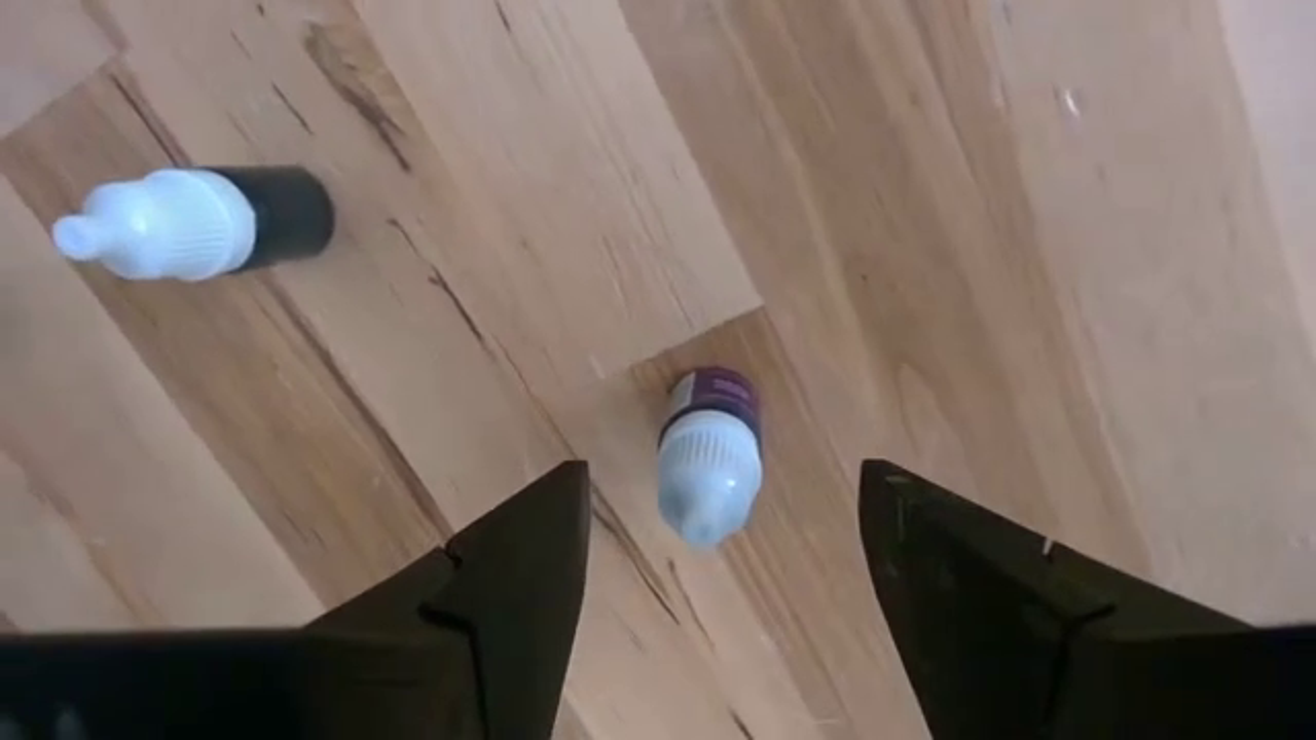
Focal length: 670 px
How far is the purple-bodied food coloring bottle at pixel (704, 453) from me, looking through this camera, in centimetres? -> 10.6
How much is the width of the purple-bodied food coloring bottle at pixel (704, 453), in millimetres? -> 18
